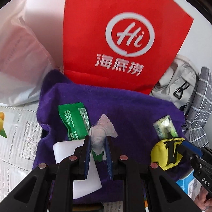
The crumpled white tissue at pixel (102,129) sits 13 centimeters from the camera.
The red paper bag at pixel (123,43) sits 15 centimeters from the camera.
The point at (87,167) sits 7 centimeters from the camera.
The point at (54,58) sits 18 centimeters from the camera.
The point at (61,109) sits 18 centimeters from the camera.
